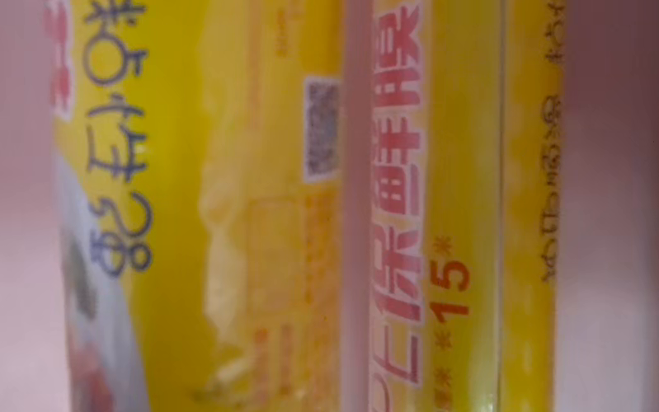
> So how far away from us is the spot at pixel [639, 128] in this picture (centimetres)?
It's 15.8 centimetres away.
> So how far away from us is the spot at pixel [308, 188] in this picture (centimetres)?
It's 7.5 centimetres away.
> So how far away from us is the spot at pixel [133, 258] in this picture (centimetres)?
It's 6.8 centimetres away.
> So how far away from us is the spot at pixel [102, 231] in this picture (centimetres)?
It's 6.8 centimetres away.
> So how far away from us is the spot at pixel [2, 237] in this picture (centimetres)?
It's 18.9 centimetres away.
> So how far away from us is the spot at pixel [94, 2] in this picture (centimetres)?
It's 6.4 centimetres away.
